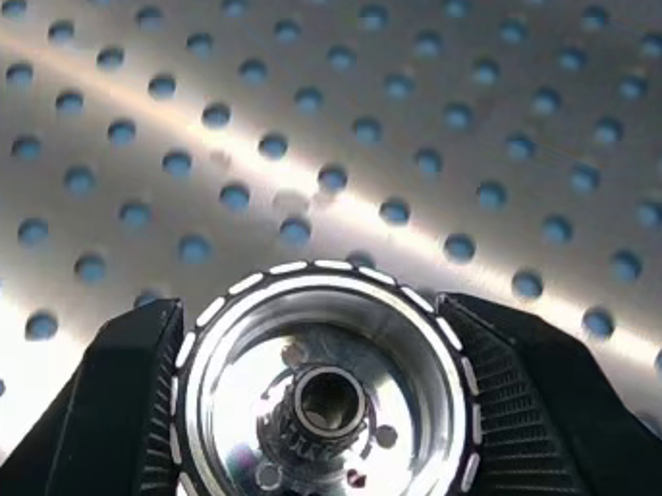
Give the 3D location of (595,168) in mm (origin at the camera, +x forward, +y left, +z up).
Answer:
(186, -60, 18)

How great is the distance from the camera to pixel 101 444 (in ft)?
0.218

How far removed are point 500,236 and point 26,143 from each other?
0.109 m

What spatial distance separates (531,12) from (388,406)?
147 mm

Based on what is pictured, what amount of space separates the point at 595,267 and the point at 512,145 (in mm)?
34

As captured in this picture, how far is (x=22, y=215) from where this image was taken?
0.160m

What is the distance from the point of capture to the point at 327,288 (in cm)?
9.1

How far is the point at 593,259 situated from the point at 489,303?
0.087 meters

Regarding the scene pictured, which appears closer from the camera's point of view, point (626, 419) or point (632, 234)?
point (626, 419)

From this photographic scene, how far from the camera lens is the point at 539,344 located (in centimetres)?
8.4

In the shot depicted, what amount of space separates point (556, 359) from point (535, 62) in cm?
13.3

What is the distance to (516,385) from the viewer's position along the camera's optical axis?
0.079 metres

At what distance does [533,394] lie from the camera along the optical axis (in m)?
0.076

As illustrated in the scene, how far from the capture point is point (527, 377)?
3.06 inches

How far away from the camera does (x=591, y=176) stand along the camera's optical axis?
7.24 inches

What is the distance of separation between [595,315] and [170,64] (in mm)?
112

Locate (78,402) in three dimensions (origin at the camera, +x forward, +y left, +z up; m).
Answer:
(0.072, 0.025, -0.015)

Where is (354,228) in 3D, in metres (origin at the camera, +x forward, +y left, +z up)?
(0.171, -0.005, 0.004)

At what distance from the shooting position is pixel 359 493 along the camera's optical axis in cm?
8.6

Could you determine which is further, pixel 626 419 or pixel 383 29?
pixel 383 29

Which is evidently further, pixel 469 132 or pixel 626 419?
pixel 469 132
